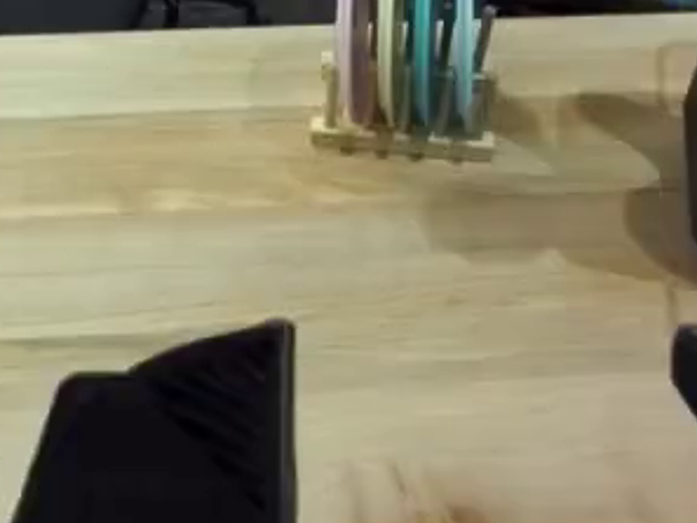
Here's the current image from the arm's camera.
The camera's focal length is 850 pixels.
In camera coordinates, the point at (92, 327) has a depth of 51.6 cm.
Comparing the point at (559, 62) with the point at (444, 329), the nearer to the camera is the point at (444, 329).
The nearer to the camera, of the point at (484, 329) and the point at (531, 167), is the point at (484, 329).
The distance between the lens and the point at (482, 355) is 52.4 cm.
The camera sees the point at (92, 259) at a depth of 54.4 cm.
